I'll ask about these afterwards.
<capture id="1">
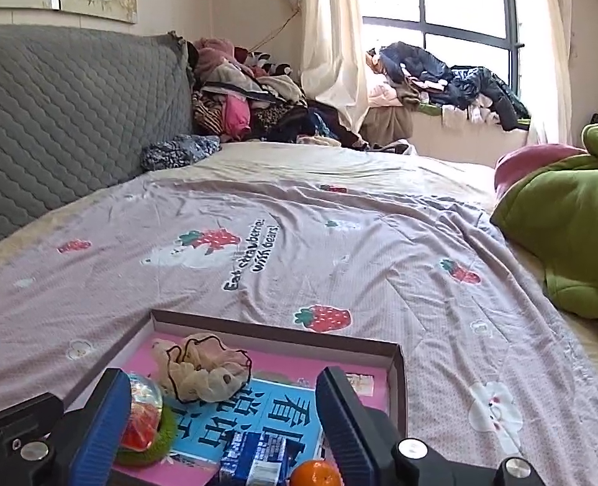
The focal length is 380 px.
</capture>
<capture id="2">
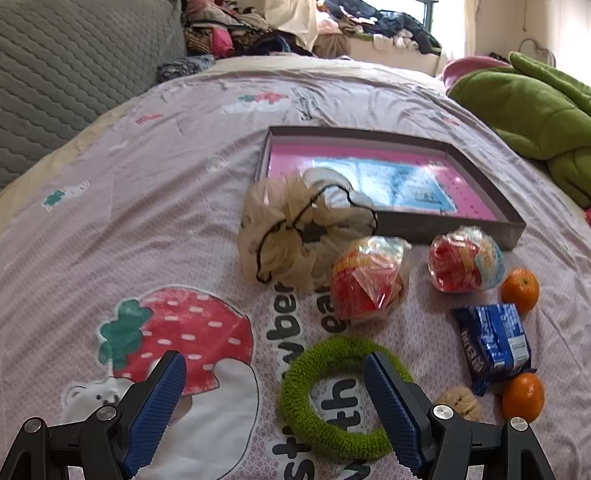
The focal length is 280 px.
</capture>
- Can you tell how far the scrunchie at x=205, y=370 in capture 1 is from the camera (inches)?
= 13.0
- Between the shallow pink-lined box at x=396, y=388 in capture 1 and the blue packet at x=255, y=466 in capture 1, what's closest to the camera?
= blue packet
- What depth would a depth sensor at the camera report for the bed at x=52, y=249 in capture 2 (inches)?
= 9.1
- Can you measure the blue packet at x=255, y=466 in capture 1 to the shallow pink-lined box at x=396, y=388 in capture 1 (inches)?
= 6.8
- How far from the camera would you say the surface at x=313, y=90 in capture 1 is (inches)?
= 92.2
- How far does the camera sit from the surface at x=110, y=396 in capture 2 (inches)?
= 5.3
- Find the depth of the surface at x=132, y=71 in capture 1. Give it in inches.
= 52.4
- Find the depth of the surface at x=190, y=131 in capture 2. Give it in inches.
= 18.2
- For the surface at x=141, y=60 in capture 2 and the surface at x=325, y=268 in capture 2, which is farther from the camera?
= surface at x=141, y=60 in capture 2
